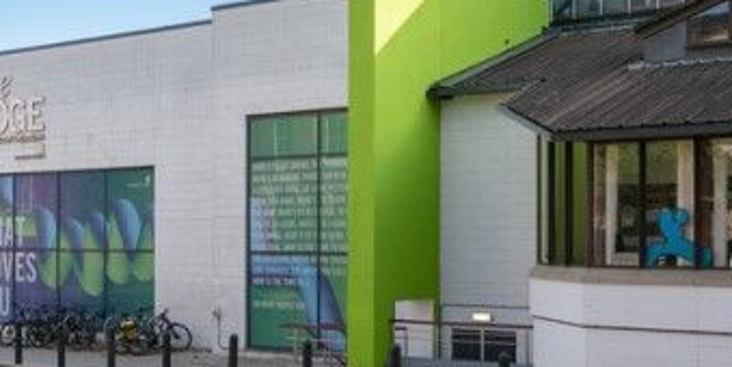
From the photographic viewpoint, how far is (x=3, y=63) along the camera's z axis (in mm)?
29826

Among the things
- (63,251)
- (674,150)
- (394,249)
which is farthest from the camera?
(63,251)

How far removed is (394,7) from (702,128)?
6205 mm

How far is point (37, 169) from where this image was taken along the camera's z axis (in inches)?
1141

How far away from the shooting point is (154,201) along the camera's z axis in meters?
26.1

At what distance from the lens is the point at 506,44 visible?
74.8 feet

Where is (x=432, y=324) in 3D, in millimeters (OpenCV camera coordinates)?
(1081, 2294, 19413)

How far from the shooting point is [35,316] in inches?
1064

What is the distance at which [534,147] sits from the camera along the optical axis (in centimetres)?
2018

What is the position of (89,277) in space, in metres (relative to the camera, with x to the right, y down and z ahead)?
(-6.47, 2.20, 27.78)

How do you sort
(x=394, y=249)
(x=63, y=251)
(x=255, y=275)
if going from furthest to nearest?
(x=63, y=251) → (x=255, y=275) → (x=394, y=249)

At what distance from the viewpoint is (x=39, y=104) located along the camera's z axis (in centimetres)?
2893

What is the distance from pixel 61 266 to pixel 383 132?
39.0 ft

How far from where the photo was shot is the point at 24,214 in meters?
29.3

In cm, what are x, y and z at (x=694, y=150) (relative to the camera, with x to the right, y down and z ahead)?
(451, -46, 1649)

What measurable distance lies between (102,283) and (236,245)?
197 inches

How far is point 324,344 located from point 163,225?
5416mm

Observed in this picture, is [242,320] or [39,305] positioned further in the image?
[39,305]

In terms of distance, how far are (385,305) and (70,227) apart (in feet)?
36.9

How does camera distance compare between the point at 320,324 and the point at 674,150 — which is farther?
the point at 320,324

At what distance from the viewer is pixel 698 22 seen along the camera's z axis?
60.1 feet

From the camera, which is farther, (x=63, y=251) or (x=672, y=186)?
(x=63, y=251)

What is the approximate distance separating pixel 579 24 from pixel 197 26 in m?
8.10
